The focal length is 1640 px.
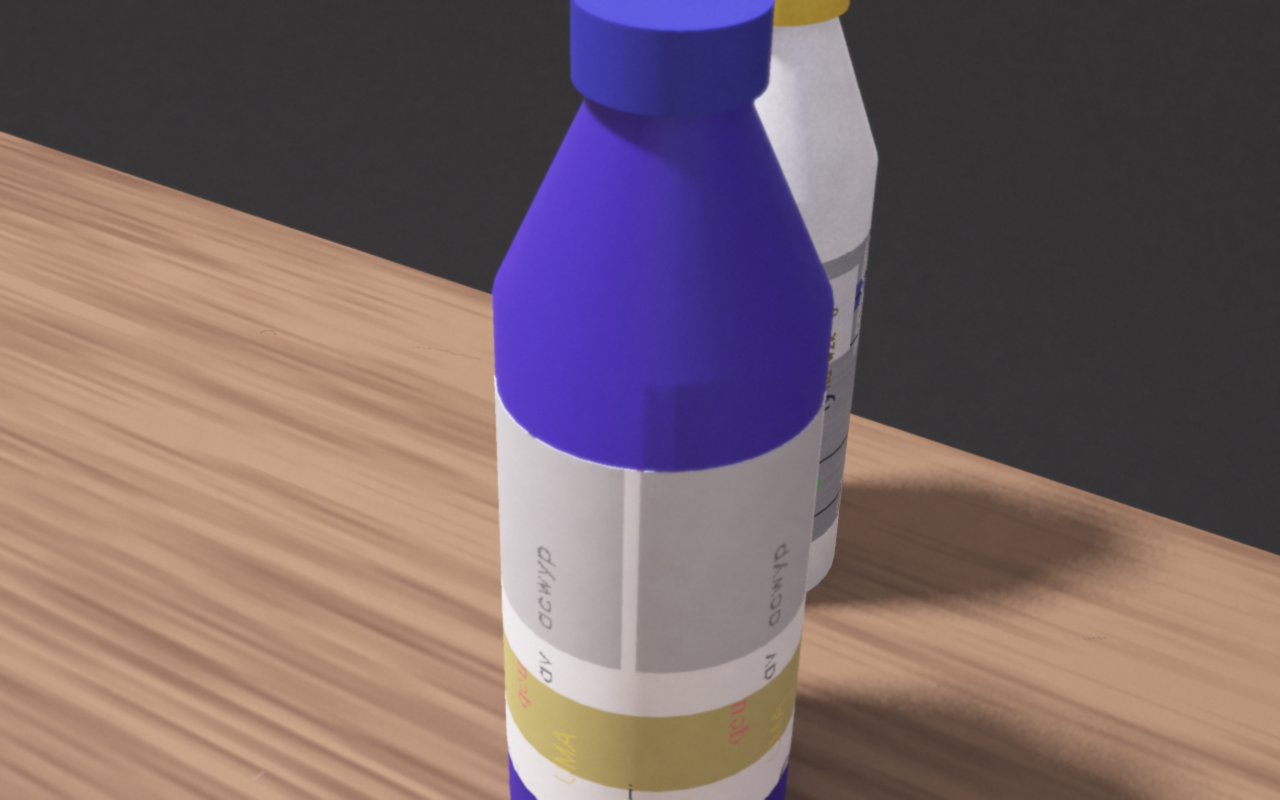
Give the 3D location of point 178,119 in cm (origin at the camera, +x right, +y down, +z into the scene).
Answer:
(-70.8, -43.1, 251.1)

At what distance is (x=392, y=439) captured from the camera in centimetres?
43.0

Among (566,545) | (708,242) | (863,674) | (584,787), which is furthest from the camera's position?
(863,674)

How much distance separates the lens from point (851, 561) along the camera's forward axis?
15.43 inches

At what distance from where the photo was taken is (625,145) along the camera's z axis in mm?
241

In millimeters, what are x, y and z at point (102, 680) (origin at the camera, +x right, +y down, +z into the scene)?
(-116, 61, 353)

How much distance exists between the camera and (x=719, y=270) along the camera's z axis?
0.799 feet

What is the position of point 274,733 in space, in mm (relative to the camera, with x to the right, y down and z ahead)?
(-76, 70, 341)

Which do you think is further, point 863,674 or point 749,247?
point 863,674

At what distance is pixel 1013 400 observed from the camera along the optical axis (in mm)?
1906

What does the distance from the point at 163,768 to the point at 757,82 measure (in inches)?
7.51

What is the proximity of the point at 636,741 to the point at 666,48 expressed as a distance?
0.123 m

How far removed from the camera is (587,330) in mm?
246

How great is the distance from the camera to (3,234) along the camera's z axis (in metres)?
0.520

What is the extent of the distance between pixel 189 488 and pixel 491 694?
0.108m

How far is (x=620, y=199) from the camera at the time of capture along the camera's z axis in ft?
0.793

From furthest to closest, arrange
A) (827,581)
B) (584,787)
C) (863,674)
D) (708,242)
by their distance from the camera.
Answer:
(827,581)
(863,674)
(584,787)
(708,242)

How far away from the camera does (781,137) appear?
0.317m

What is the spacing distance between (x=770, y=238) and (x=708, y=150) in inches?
0.69

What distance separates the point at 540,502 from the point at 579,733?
0.158 feet

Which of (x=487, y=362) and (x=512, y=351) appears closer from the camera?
(x=512, y=351)

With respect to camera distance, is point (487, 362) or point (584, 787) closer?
point (584, 787)

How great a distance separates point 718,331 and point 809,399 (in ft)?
0.083
